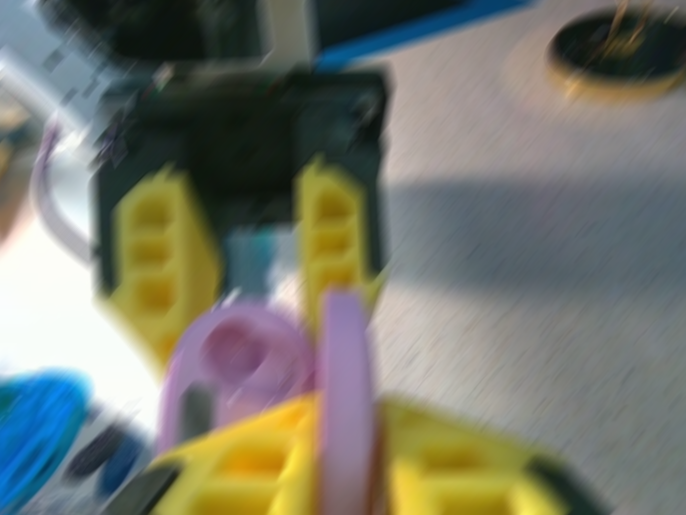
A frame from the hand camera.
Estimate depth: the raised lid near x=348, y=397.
7.0 cm
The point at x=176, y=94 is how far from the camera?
13.3 cm
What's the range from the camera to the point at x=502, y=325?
34.9 cm
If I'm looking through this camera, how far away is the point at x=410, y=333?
36.3 cm
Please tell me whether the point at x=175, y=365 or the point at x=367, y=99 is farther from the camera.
the point at x=367, y=99
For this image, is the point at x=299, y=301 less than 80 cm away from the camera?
yes
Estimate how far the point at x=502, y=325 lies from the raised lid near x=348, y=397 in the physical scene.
31.1 cm
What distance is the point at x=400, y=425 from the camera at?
7.5 cm
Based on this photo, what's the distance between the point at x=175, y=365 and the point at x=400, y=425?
6.0 cm
